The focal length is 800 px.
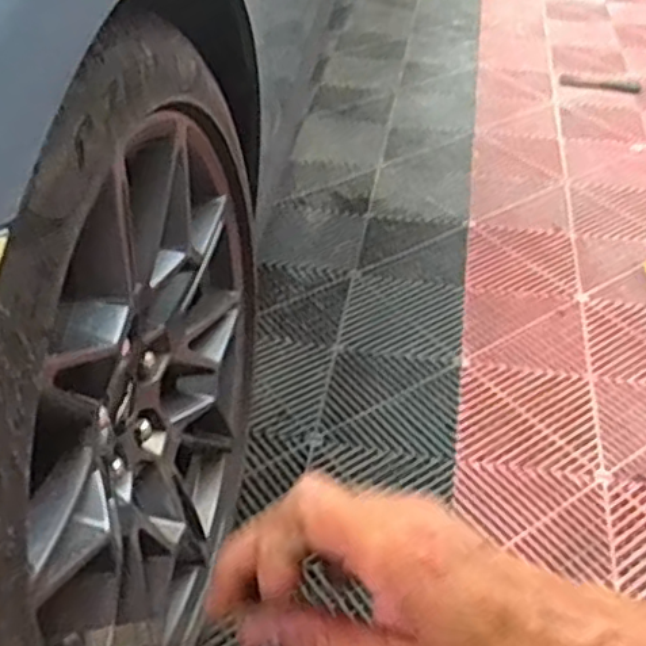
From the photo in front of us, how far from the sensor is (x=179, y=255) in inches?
28.57

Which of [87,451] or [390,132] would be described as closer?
[87,451]

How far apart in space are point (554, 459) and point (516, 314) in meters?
0.328

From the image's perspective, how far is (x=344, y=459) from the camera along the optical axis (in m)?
1.109

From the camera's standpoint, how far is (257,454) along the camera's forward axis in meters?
1.106

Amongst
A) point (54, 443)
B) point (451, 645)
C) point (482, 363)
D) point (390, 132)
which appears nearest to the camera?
point (451, 645)

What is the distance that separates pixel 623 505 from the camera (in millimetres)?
1042

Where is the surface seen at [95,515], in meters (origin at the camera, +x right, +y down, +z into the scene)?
(-0.171, 0.145, 0.605)

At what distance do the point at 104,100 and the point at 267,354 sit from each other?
2.516 feet

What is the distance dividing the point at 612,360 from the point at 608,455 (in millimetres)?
208

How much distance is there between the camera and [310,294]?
4.552 feet

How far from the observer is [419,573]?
0.289m

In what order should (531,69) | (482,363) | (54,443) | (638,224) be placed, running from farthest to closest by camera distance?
(531,69)
(638,224)
(482,363)
(54,443)

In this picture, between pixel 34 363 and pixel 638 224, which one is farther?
pixel 638 224

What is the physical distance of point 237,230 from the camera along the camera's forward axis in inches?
35.58

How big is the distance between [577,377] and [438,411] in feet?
0.775

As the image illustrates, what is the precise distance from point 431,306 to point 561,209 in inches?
17.68

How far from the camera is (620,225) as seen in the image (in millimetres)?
1588

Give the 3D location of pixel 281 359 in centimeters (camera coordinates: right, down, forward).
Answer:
(-6.6, 5.7, 125.3)

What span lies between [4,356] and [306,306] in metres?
0.946

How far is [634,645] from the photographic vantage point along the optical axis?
310mm

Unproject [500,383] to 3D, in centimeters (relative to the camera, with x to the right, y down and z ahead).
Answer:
(27.2, 9.4, 121.7)

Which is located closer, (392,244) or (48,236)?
(48,236)
